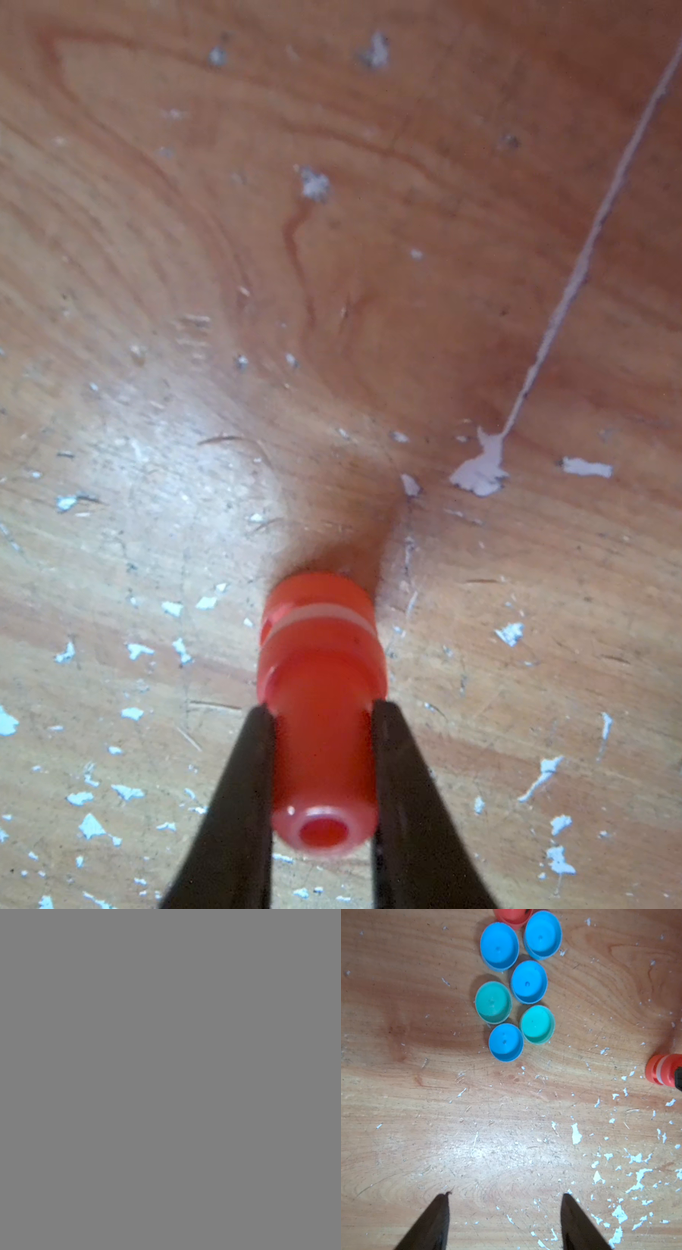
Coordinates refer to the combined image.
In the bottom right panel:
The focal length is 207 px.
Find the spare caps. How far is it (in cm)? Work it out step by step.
Location: (526, 982)
Edge pixels: (510, 982), (548, 982)
Span in pixels = 548 - 510 = 38 px
True span ~ 2.7 cm
Depth = focal length * true span / span in pixels = 207 * 2.7 / 38 = 14.7 cm
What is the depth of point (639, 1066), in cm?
18.8
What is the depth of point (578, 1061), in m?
0.176
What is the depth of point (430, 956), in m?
0.139
